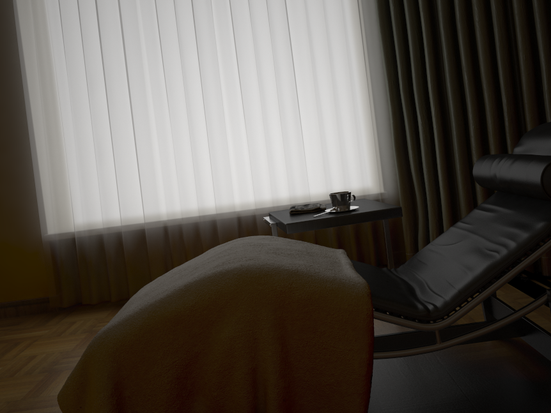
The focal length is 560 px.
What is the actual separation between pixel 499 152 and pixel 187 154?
1.76m

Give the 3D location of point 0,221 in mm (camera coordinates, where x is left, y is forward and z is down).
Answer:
(1672, 3508, 90)

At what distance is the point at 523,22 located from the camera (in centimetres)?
267

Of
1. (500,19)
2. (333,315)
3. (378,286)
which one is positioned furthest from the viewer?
(500,19)

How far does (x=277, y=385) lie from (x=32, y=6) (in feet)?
9.15

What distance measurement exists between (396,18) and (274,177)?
1.15 meters

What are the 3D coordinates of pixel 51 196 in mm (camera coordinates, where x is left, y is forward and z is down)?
(1321, 3377, -60)

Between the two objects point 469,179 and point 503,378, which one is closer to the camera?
point 503,378

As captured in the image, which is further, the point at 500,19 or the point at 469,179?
the point at 469,179

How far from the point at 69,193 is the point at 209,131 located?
93 cm

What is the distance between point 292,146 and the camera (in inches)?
133

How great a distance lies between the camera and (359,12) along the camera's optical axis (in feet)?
10.7

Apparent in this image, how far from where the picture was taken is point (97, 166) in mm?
3354

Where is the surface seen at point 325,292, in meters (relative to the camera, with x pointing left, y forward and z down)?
(-0.14, 1.57, 0.24)

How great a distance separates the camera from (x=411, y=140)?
10.4 feet

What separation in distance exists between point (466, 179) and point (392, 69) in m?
0.77

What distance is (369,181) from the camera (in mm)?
3400

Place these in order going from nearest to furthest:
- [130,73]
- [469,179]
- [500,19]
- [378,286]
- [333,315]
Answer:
[333,315] < [378,286] < [500,19] < [469,179] < [130,73]

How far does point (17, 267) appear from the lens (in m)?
3.54

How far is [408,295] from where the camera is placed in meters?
1.74

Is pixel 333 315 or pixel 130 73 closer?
pixel 333 315

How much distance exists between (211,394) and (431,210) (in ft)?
6.31

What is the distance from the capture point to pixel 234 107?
3.35 m
